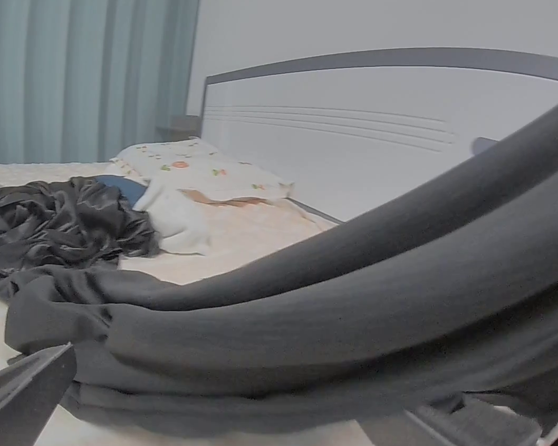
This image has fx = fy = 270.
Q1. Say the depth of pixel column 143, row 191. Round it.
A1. 42 centimetres

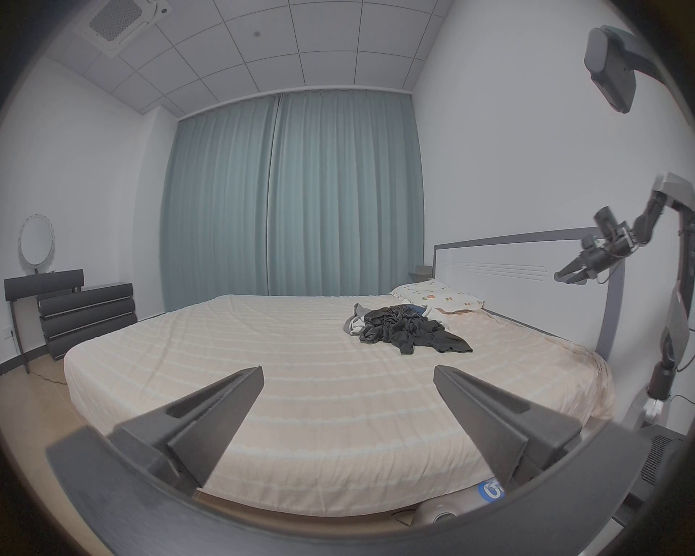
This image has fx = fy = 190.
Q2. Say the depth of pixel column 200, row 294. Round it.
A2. 194 centimetres

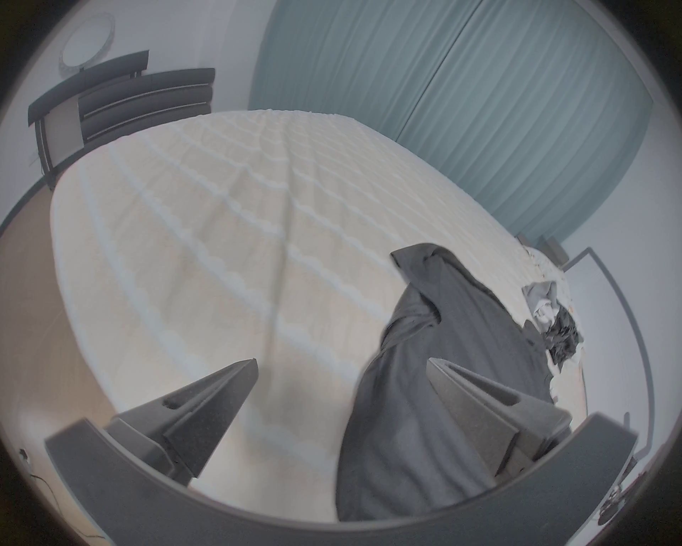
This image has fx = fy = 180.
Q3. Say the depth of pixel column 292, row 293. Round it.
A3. 18 centimetres

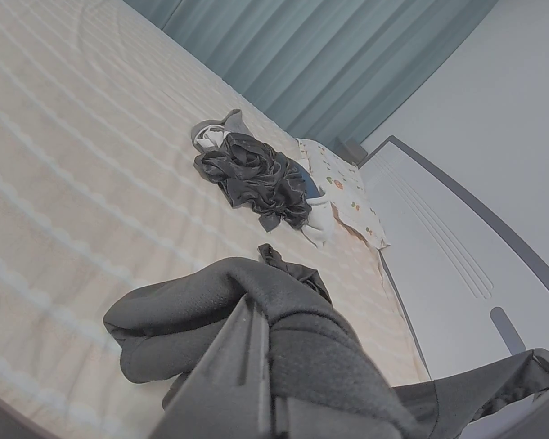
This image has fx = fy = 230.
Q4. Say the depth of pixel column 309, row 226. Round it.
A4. 64 centimetres

